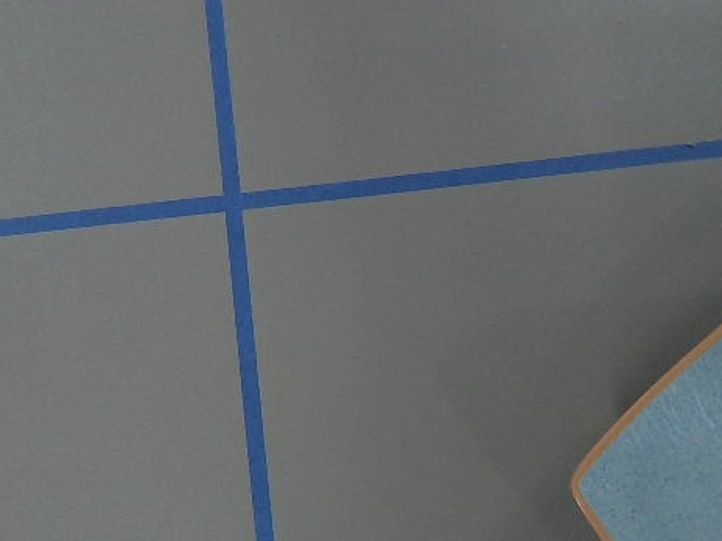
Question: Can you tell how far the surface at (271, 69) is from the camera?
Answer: The depth is 0.436 m.

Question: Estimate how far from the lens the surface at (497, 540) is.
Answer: 0.394 m from the camera.

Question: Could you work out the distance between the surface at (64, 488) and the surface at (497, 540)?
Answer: Looks like 0.245 m.

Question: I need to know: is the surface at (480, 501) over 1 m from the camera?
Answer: nope

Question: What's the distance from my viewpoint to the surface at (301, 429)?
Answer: The depth is 0.406 m.

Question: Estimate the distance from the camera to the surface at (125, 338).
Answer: Maybe 0.414 m.

